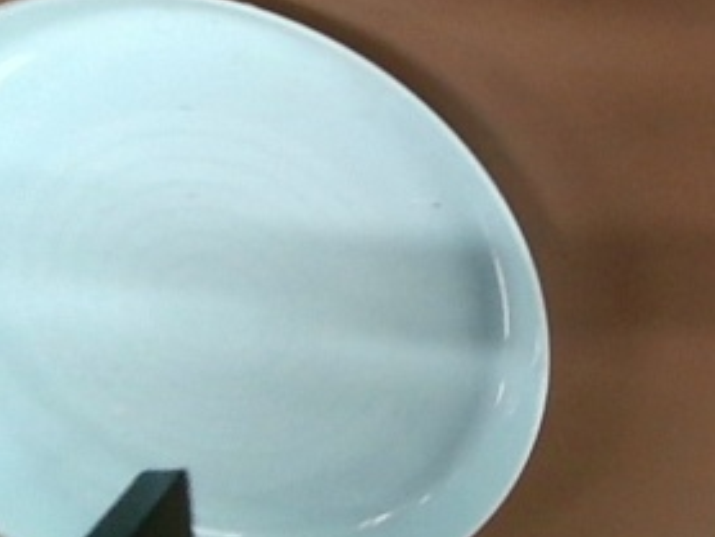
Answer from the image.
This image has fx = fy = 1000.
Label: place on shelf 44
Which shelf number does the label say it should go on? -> The label says it should go on shelf 44.
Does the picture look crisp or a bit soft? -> It looks a bit soft and blurry, without much fine detail.
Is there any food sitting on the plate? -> No, it's empty.
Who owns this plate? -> I can't tell from the photo who owns it.
The pale blue plate near (183,289): how much farther than the spot at (335,11)? -> 4.2 centimeters.
